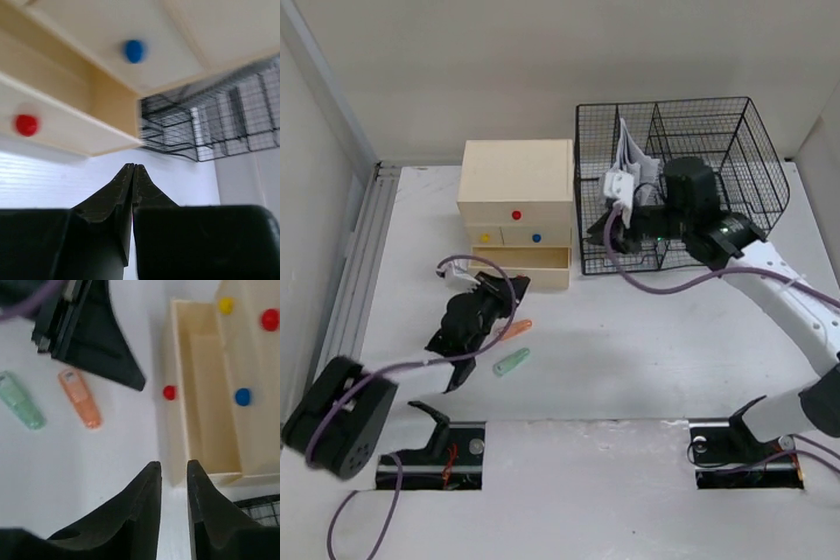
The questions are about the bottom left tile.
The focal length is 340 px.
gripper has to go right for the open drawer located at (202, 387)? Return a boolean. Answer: True
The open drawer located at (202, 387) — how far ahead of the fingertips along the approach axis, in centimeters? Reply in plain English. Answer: Along where the gripper points, the separation between its tips and the open drawer located at (202, 387) is 26.5 centimeters.
